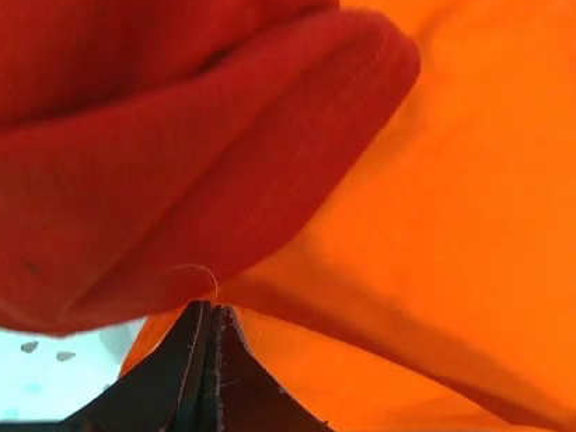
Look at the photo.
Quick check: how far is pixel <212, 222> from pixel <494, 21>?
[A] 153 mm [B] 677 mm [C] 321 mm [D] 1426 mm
A
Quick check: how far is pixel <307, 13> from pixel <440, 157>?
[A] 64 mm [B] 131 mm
B
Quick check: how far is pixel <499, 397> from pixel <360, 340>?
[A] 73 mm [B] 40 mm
A
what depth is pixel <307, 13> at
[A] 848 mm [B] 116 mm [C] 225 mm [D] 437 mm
B
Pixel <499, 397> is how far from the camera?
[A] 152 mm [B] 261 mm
B
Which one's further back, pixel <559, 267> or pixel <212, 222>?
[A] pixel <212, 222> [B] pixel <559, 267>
B
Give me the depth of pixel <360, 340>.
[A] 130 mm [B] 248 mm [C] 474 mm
B
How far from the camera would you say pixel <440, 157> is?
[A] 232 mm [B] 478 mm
A
